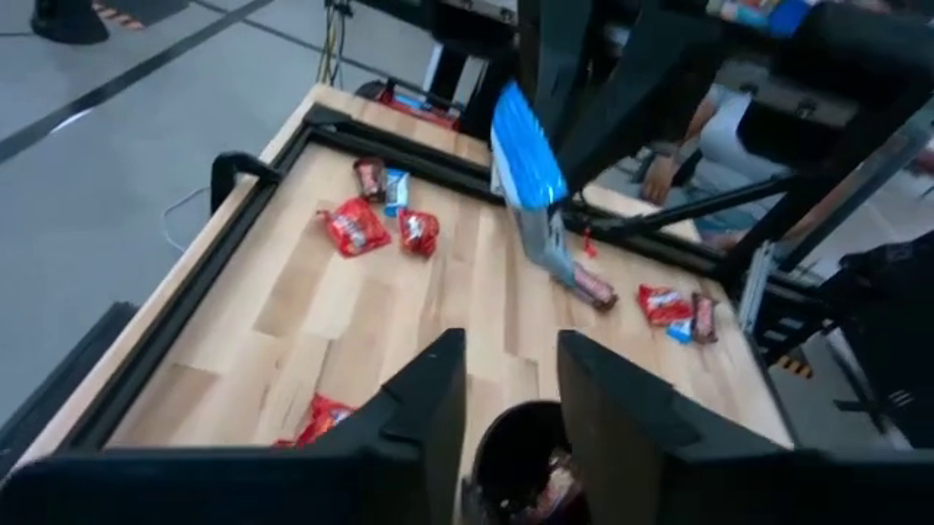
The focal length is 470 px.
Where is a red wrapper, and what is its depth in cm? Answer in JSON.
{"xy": [358, 232], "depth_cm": 58.5}
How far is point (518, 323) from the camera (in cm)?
58.9
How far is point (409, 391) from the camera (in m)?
0.073
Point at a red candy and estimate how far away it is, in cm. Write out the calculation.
Position in the image: (419, 226)
Edges: (400, 229), (435, 236)
Apparent size = sqrt((435 - 400)^2 + (236 - 229)^2) = 36 px
True size ≈ 4.8 cm
Distance from the camera = focal length * true size / apparent size = 470 * 4.8 / 36 = 62.7 cm
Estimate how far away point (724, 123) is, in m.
1.285
